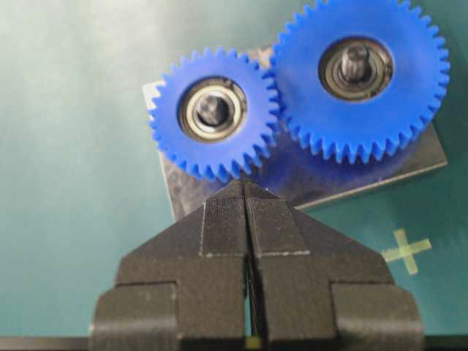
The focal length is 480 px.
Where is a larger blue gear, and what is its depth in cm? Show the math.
Position in the image: (377, 126)
Edges: (276, 81), (447, 81)
Apparent size = 447 − 276 = 171 px
True size ≈ 7.5 cm
Depth = focal length × true size / apparent size = 480 × 7.5 / 171 = 21.1 cm
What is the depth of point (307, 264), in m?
0.092
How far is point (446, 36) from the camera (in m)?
0.270
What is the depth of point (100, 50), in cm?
32.3
